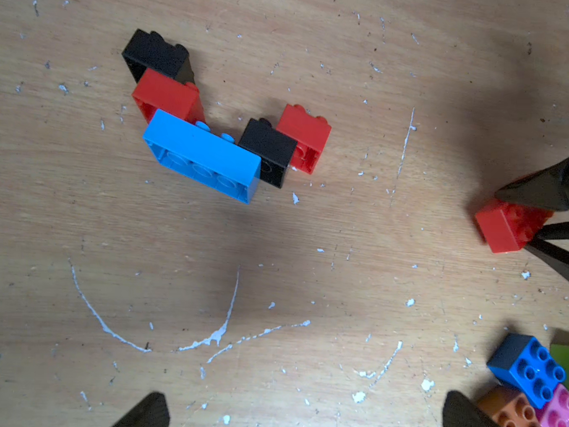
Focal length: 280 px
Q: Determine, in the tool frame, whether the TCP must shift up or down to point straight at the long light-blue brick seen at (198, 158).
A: up
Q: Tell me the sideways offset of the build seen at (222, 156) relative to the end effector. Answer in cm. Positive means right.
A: -4.3
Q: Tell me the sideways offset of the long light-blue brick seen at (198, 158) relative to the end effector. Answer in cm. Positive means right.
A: -5.6
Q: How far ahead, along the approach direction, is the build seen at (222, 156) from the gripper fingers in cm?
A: 10.3
